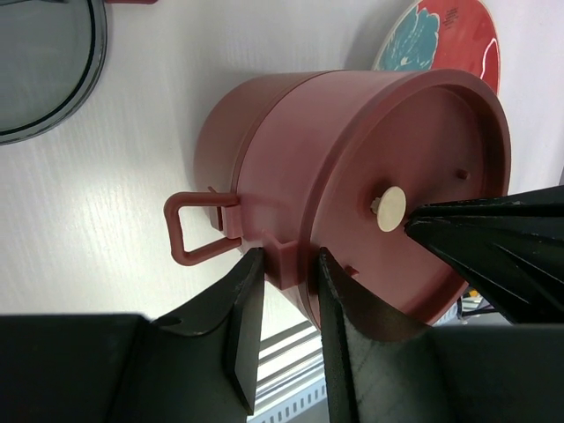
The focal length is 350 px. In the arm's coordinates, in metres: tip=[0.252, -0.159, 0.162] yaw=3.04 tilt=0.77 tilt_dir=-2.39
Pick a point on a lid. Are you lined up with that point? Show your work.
Lid: at (51, 39)
Spot straight below the gripper: (288, 256)
Error right in the image ≈ -0.073 m
Error up in the image ≈ 0.098 m
Image right, in the arm's axes = (cos(yaw), sin(yaw)) = (cos(3.04), sin(3.04)) = (-0.995, 0.101)
Image up, in the arm's axes = (-sin(yaw), cos(yaw)) = (-0.101, -0.995)
Move = error right · image right + error up · image up = -0.073 · (-0.995, 0.101) + 0.098 · (-0.101, -0.995) = (0.063, -0.105) m
Target = tip + move = (0.252, -0.159) + (0.063, -0.105) = (0.315, -0.264) m
Distance to move = √(0.063² + (-0.105)²) = 0.122 m
Lined up (within 0.02 m)? 0.122 ≥ 0.02, so no
